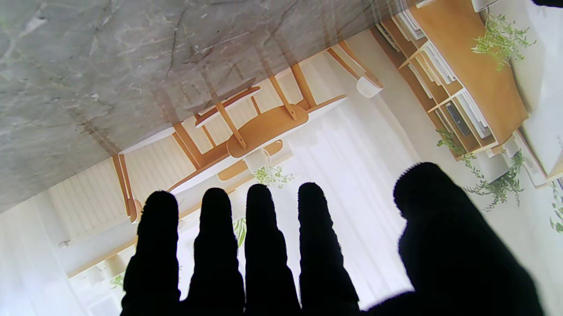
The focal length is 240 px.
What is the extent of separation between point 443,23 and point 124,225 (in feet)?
2.69

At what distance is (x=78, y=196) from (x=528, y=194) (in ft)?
3.09

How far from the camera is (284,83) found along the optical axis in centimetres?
50.4

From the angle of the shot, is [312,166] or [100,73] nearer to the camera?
[100,73]

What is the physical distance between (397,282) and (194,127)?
1.647 ft

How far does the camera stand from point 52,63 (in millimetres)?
160

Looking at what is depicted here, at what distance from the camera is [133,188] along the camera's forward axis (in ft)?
1.58

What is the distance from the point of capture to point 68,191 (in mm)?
464

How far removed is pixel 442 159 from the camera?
0.49m

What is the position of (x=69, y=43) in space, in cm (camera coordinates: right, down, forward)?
(-13.1, -7.5, 15.1)

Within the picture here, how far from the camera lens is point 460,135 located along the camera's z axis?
0.50m

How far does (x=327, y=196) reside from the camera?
1.527 feet

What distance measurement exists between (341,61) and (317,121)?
0.15 metres

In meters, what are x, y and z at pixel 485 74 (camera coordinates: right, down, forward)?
(0.469, -0.190, 0.529)

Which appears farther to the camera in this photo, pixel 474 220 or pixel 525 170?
pixel 525 170

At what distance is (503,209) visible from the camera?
19.57 inches

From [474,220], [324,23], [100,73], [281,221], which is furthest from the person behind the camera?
[281,221]

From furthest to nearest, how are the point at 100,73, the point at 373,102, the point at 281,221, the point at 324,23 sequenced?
the point at 373,102 > the point at 281,221 > the point at 324,23 > the point at 100,73

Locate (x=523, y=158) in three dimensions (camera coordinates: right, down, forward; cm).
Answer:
(55.2, -0.3, 52.6)

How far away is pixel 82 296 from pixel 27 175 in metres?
0.26

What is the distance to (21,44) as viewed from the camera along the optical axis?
0.435ft

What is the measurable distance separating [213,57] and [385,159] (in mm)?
375

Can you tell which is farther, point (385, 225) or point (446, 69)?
point (446, 69)
